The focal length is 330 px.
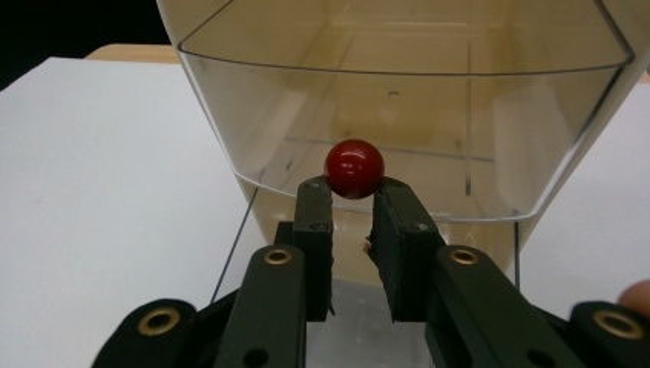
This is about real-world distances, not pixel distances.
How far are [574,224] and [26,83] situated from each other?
2.241 feet

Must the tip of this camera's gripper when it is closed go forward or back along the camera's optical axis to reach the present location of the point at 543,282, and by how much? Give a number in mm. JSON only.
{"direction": "forward", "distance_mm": 90}

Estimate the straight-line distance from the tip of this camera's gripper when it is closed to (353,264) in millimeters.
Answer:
118

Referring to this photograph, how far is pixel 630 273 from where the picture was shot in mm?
200

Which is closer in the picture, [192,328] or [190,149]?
[192,328]

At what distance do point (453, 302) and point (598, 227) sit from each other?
0.23 metres

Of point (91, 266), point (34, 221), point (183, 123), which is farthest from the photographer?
point (183, 123)

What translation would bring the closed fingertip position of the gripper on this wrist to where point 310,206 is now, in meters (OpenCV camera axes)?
(-0.012, -0.001, -0.026)

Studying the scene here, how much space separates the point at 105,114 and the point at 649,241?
52.3 cm

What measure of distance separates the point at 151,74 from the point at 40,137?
0.495 feet

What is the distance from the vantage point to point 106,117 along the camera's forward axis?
1.301 feet

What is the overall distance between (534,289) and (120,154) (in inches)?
14.98

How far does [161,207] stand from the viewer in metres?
0.29

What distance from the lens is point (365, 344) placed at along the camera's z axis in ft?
0.64

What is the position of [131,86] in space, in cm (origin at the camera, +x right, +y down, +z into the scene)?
(-25.6, -12.9, 43.9)

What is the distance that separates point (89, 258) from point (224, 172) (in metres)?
0.12

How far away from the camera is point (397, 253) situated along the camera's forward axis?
77mm

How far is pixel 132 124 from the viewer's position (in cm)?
37.8

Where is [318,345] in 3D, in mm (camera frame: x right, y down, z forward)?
(-4, 96, 196)

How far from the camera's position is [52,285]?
24.8 cm

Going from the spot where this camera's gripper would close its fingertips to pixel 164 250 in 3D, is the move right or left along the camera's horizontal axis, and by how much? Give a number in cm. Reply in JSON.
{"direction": "left", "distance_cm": 13.2}

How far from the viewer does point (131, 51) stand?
0.55 metres

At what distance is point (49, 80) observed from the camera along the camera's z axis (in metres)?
0.48

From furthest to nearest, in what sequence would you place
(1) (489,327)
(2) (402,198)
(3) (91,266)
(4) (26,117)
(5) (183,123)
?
(4) (26,117) > (5) (183,123) > (3) (91,266) > (2) (402,198) > (1) (489,327)

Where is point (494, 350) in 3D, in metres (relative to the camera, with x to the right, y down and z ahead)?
(0.025, 0.024, 0.048)

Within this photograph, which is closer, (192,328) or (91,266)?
(192,328)

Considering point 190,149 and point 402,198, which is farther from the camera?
point 190,149
